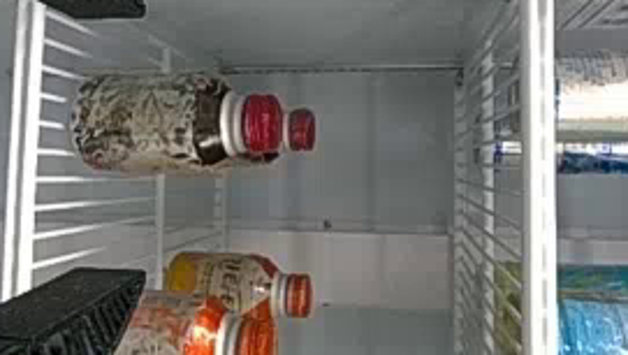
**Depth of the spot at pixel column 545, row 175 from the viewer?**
23.3 cm

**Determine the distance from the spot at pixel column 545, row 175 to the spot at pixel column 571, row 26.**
22.4 cm

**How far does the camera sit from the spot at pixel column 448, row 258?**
56.9 cm

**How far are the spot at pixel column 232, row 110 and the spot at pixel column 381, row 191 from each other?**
31.7 cm

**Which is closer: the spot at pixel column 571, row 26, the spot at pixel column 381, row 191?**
the spot at pixel column 571, row 26

